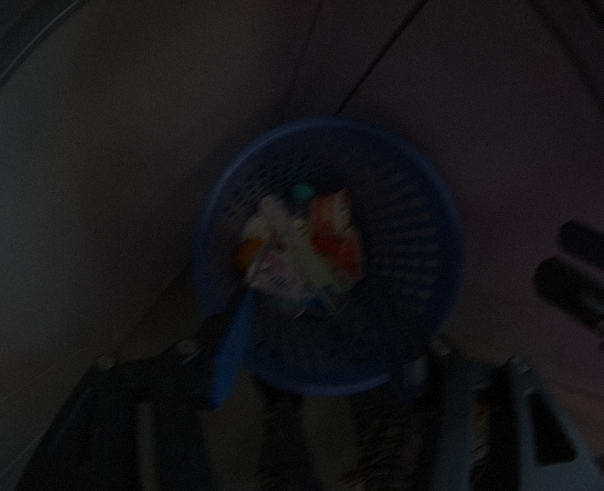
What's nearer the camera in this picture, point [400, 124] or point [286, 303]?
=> point [400, 124]
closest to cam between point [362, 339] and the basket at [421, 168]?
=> the basket at [421, 168]
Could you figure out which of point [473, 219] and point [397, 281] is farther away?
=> point [397, 281]
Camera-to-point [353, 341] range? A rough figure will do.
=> 0.30 m
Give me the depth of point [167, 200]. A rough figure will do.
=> 0.21 m
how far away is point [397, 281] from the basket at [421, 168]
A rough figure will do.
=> 0.14 m
